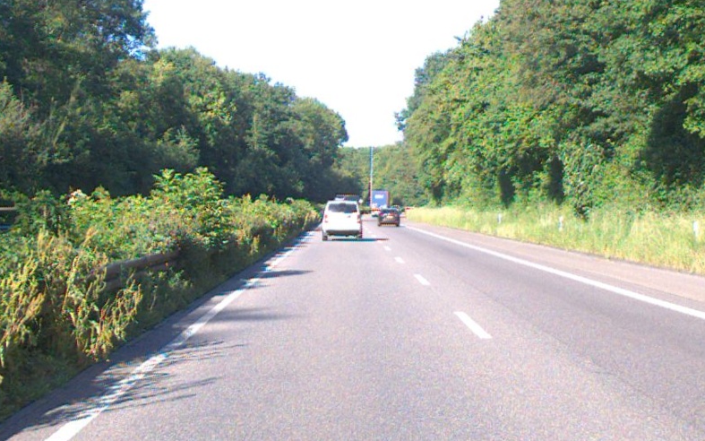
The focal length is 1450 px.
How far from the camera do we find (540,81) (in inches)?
2655

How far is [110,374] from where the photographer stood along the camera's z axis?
45.0 ft

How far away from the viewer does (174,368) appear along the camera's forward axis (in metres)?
14.2

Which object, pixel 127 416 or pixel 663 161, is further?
pixel 663 161

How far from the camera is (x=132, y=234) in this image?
23.6 m

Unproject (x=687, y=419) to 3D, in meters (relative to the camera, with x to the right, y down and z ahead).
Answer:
(2.57, 1.45, 11.06)

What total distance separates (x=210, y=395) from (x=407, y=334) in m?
6.42

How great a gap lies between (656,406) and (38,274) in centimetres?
517

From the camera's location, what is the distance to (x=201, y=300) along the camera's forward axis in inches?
946

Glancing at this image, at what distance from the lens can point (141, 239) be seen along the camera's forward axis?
23.5 m

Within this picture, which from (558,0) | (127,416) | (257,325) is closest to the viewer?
(127,416)

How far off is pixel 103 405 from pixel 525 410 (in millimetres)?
3328

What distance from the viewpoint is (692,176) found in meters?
51.3

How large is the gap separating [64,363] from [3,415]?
2.87 m

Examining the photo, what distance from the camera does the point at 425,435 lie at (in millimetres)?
10170

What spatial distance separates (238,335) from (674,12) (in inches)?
1053

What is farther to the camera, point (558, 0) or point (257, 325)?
point (558, 0)

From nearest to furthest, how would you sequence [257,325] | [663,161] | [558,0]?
[257,325] < [663,161] < [558,0]

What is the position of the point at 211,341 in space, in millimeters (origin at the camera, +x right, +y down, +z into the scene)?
(-1652, 1358, 17123)

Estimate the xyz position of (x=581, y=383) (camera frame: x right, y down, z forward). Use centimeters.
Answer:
(210, 142, 1323)

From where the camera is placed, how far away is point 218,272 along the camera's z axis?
30986 millimetres

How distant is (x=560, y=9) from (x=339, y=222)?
1389 cm
